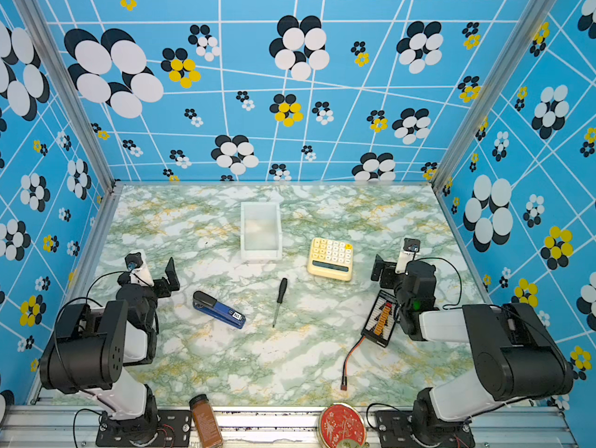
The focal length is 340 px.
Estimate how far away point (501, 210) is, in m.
0.950
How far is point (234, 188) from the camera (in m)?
1.222
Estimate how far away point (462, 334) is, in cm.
56.8
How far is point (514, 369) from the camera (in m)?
0.449
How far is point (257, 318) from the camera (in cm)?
91.6
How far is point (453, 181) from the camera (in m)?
1.184
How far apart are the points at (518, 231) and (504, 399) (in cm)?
58.1
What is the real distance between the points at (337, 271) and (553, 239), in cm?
50.2
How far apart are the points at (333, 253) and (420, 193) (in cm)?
43.2
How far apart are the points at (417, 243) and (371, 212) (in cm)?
33.4
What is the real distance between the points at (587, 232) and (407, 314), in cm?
40.0
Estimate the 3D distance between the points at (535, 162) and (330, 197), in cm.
55.1
